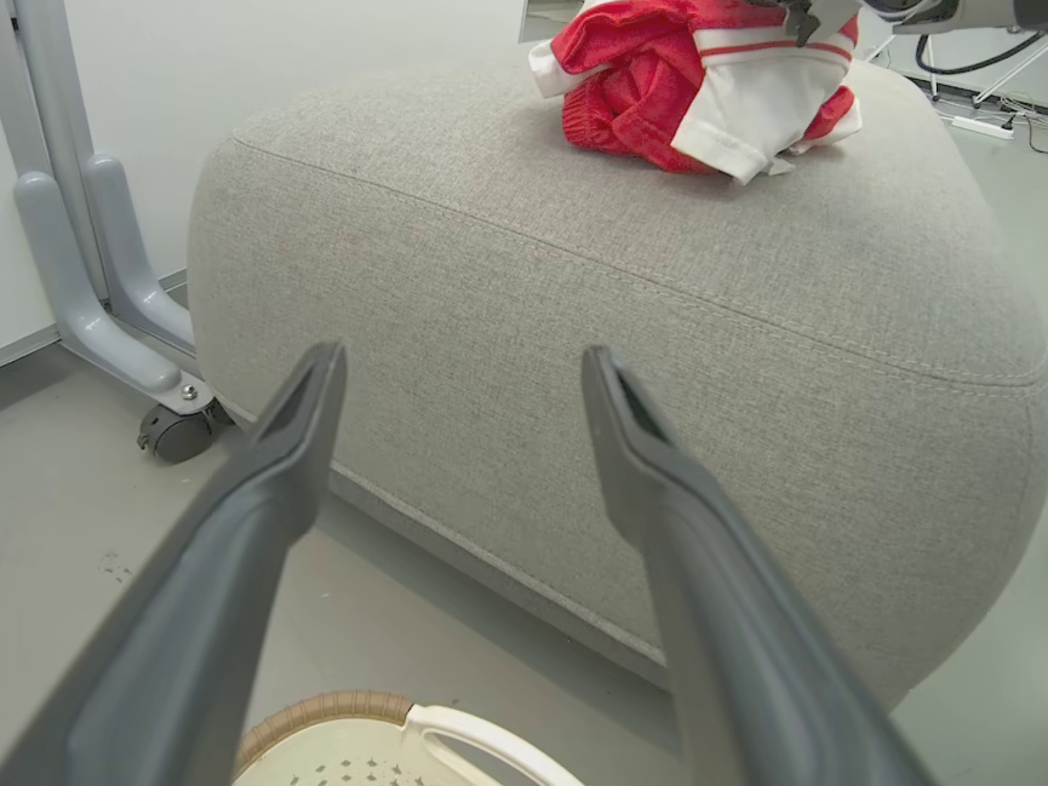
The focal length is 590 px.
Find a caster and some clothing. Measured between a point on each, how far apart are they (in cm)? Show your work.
Caster: pixel (172, 436), depth: about 60.5 cm
Clothing: pixel (700, 93), depth: about 31.1 cm
Offset across the image: about 46.8 cm
Depth offset = 60.5 - 31.1 = 29.4 cm
Total distance = sqrt(offset across the image^2 + depth offset^2) = sqrt(46.8^2 + 29.4^2) = 55.3 cm
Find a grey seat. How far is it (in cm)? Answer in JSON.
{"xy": [808, 299], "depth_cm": 28.5}
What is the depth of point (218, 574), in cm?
7.0
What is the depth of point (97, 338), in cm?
63.9
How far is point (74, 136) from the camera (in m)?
0.587
